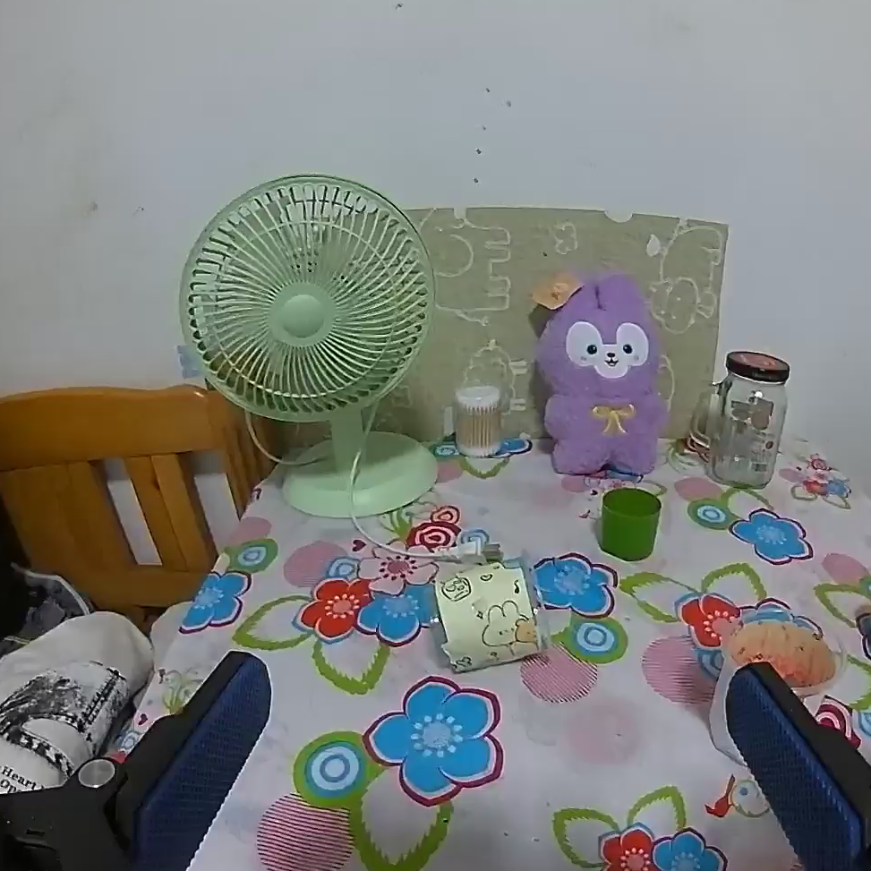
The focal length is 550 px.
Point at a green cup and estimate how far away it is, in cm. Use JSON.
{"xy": [631, 510], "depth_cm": 48.5}
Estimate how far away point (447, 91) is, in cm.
48.0
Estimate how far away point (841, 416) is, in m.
0.698
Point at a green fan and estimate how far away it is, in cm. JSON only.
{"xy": [308, 288], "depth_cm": 38.4}
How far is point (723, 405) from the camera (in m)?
0.555
